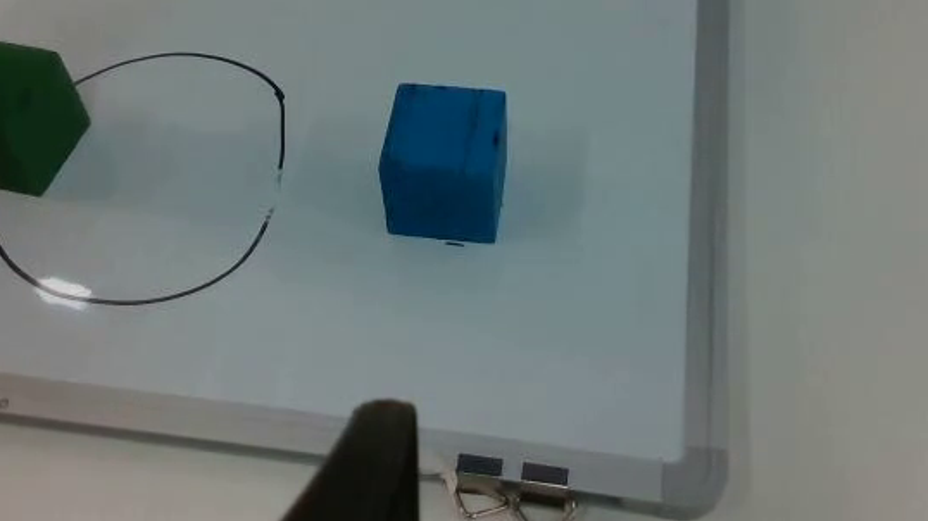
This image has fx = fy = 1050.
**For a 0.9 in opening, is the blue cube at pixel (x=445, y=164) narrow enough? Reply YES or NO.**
NO

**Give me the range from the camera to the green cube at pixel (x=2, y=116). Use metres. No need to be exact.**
0.46 m

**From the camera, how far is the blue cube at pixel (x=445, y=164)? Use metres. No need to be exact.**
0.44 m

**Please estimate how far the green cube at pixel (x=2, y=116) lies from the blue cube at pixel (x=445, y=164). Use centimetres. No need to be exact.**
19 cm

